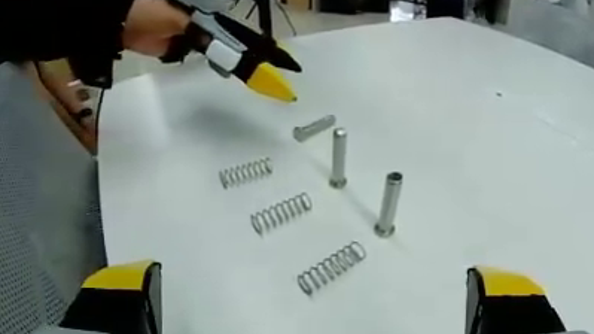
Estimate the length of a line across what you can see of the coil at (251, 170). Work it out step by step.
Real size ≈ 5.5 cm
Edge pixels: (220, 180), (271, 165)
Size in the image = √((271 − 220)² + (180 − 165)²) = 53 px
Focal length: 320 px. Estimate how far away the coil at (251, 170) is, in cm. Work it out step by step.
Distance = focal length × real size / size in the image = 320 × 5.5 / 53 = 33.2 cm
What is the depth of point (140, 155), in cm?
34.4
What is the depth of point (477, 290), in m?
0.091
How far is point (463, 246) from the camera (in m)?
0.223
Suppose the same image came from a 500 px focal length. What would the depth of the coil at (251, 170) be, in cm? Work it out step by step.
Distance = focal length × real size / size in the image = 500 × 5.5 / 53 = 51.9 cm
